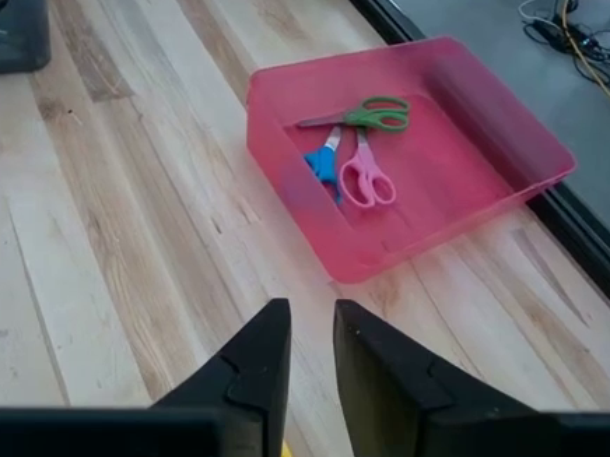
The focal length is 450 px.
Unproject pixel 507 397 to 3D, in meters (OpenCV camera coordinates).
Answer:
(0.028, 0.024, 0.065)

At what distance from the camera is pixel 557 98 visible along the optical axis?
2428 millimetres

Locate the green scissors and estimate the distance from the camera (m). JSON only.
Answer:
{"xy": [361, 118], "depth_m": 0.463}

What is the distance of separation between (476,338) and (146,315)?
0.26 m

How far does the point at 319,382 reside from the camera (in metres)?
0.32

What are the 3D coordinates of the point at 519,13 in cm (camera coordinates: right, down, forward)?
(126.7, -127.7, 281.9)

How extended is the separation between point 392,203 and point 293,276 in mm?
129

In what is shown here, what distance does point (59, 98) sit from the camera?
0.39 meters

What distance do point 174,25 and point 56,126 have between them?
18.8 centimetres

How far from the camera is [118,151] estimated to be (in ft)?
1.22

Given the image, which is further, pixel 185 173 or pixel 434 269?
pixel 434 269

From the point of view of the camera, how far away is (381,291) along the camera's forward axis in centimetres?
37.7

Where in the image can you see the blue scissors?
(321, 168)

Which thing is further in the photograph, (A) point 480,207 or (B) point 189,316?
(A) point 480,207

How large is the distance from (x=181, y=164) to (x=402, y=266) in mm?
209

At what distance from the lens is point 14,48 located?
37.2 cm

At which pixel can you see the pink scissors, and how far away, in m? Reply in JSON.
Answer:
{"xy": [365, 182], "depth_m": 0.418}

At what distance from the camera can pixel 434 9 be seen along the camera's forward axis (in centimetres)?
258.5

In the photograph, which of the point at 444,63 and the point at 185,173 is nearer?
the point at 185,173

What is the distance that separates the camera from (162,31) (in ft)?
1.55
